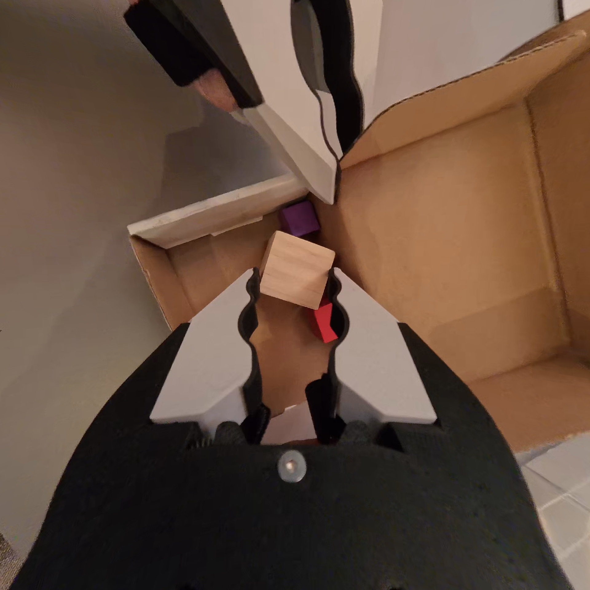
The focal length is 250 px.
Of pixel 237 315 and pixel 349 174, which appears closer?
pixel 237 315

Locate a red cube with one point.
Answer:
[324, 322]

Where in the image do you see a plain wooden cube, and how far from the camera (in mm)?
(296, 271), 146 mm

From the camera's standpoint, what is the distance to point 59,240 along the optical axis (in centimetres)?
15.5

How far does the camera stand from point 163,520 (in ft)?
0.139

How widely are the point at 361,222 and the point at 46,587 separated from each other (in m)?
0.148

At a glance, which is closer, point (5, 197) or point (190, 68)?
point (190, 68)

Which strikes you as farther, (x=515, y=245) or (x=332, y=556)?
(x=515, y=245)

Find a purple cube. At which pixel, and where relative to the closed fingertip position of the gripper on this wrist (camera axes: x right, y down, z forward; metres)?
[298,217], offset (0.002, -0.037, 0.011)

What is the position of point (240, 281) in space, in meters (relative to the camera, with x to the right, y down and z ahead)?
(-0.026, -0.007, 0.118)

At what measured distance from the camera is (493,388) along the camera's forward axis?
0.419 ft

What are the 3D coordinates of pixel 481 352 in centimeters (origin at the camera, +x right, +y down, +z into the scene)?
(9.7, 3.0, 12.9)

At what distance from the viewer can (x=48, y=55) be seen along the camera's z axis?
0.476 feet

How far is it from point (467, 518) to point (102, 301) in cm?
20.0

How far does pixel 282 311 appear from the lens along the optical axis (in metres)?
0.188

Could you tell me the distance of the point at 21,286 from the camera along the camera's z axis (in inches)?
6.00

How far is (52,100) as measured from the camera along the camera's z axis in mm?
147

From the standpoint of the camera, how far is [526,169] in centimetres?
10.7

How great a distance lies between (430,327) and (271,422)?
13.9 centimetres

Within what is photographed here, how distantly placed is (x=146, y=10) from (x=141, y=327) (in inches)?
6.15
